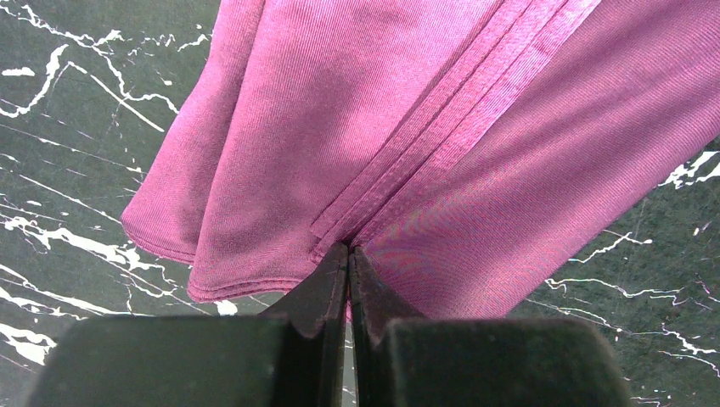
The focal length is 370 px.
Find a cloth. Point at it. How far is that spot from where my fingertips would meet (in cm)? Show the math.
Where the fingertips would meet: pixel (347, 250), depth ≈ 14.9 cm
Cloth: pixel (443, 133), depth ≈ 12.4 cm
Forward = object depth - fingertip depth = 12.4 - 14.9 = -2.5 cm
Right of the fingertips ≈ 3.3 cm
Down from the fingertips ≈ -4.3 cm
Straight-line distance = sqrt(forward^2 + right^2 + down^2) = sqrt((-2.5)^2 + 3.3^2 + (-4.3)^2) = 6.0 cm
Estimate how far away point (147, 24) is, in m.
0.12
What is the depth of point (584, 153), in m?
0.12
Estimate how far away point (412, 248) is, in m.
0.14
